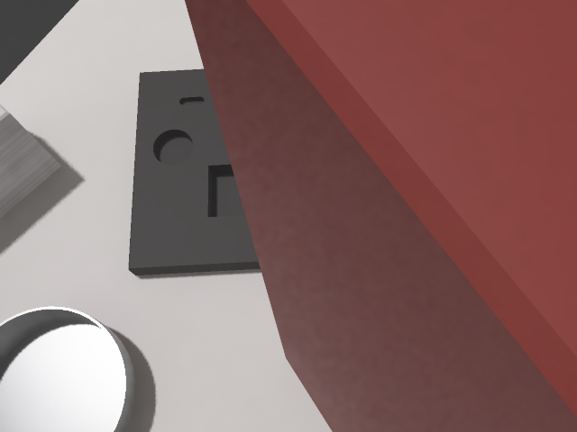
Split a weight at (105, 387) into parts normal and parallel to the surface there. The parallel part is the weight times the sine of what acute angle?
0°

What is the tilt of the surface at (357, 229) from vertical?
0°

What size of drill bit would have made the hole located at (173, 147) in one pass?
2 cm

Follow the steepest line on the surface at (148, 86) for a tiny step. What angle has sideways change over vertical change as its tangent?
90°

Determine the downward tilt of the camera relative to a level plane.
70°

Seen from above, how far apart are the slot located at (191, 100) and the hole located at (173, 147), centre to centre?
3 cm

